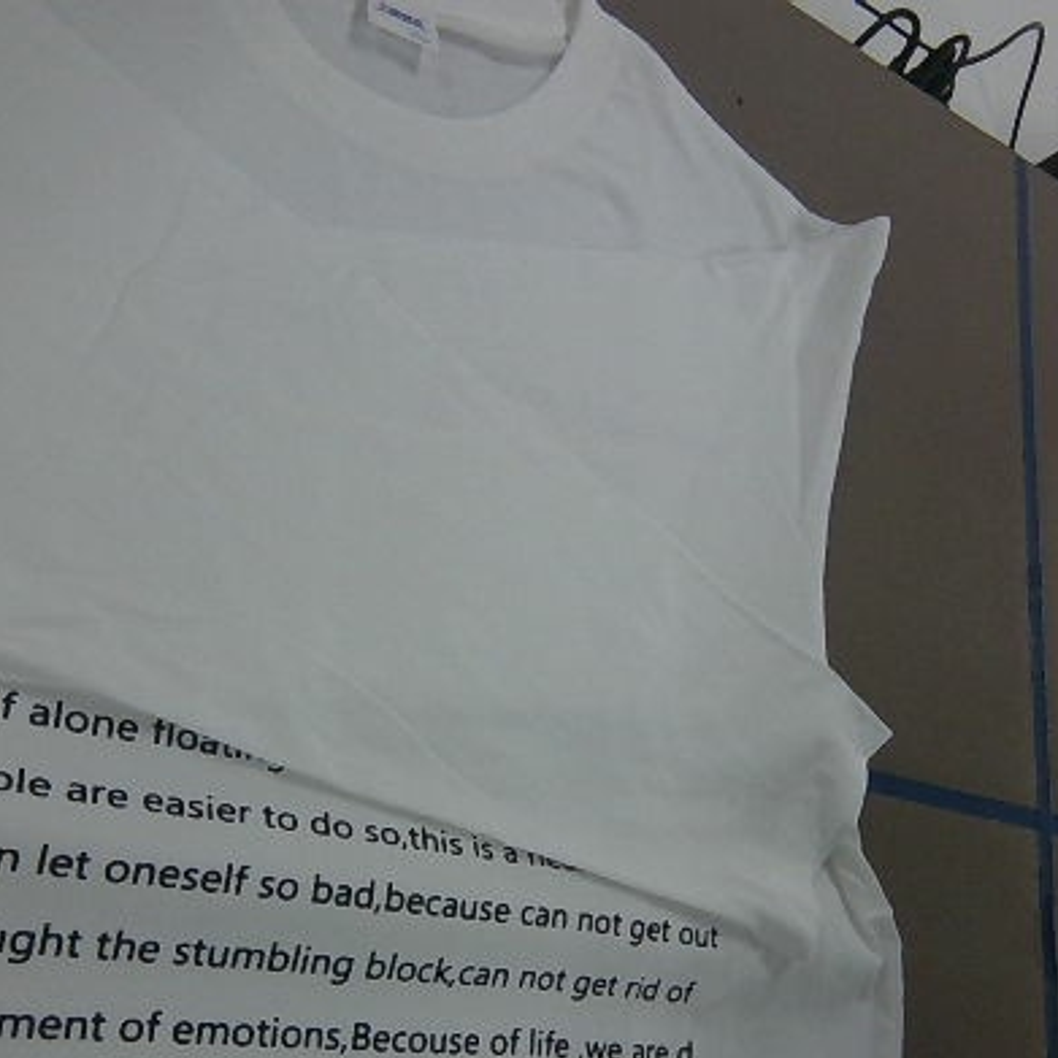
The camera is 38.7 centimetres above the work surface.
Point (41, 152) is 0.0 centimetres above the work surface.
